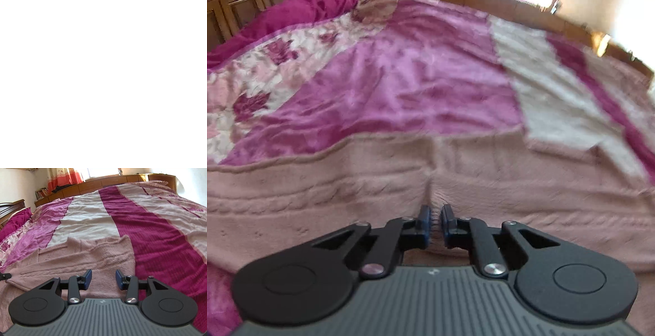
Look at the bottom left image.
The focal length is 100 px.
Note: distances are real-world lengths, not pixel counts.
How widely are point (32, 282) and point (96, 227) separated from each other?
0.287m

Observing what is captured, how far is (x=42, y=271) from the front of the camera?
217mm

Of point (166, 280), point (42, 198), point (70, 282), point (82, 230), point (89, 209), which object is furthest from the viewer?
point (42, 198)

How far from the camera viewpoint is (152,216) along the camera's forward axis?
0.326 m

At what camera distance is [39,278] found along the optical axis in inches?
7.66

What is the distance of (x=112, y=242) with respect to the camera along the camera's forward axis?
239mm

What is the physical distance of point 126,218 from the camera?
350 mm

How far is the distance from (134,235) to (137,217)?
11.5 cm

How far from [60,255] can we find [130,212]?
0.336m

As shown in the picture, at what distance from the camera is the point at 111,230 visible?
0.320m

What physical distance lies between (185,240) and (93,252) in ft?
0.832

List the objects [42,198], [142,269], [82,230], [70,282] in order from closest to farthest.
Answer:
[70,282]
[142,269]
[82,230]
[42,198]

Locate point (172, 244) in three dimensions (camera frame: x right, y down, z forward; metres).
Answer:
(0.175, -0.012, 0.199)

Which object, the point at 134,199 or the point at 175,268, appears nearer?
the point at 175,268

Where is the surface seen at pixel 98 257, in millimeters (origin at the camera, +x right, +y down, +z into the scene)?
(-11, 20, 215)

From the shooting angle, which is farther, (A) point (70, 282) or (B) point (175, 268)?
(B) point (175, 268)

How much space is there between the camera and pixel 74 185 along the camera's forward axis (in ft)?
5.856

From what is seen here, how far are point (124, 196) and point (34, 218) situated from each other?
1.076 m

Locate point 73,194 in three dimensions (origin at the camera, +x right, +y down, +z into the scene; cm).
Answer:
(-67.3, -124.7, 187.6)

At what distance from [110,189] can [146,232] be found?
0.740 metres

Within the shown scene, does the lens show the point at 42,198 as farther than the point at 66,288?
Yes

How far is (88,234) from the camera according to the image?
0.334 metres

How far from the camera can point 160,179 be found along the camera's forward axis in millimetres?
1363
